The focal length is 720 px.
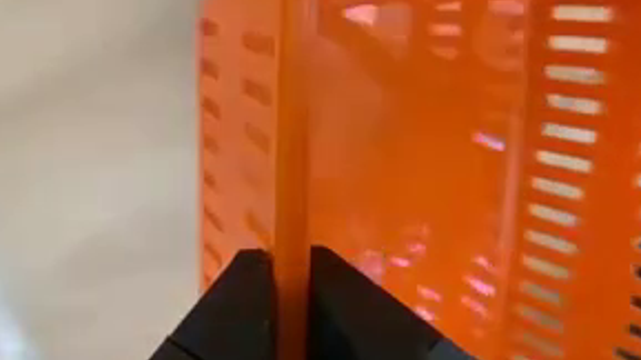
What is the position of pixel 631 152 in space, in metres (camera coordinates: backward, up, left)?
(-0.175, 0.006, -0.069)

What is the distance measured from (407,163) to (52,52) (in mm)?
270

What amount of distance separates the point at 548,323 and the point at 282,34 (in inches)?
5.08

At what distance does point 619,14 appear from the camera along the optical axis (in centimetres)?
17.4

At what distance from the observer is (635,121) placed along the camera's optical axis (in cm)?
17.4

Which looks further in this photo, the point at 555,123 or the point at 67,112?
the point at 67,112

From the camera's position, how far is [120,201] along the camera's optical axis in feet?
1.21

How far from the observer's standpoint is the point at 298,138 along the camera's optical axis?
0.09 m

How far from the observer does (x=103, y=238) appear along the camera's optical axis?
0.36 m

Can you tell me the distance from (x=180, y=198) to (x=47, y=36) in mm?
121

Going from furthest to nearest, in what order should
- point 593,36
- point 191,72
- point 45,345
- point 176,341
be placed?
point 191,72 > point 45,345 > point 593,36 > point 176,341

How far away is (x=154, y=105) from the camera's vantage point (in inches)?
15.24

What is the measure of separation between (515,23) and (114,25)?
0.881ft

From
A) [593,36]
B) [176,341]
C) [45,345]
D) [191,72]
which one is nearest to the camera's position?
[176,341]

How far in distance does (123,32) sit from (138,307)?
156mm

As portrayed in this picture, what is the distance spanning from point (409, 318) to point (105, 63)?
342 mm

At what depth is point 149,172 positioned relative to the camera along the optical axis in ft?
1.23

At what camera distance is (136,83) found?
1.276ft

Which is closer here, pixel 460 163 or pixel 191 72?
pixel 460 163

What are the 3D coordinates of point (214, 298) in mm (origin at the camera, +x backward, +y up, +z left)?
(-86, -14, 13)

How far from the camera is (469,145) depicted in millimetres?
192

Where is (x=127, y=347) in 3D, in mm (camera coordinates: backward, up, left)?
(-347, -83, 95)
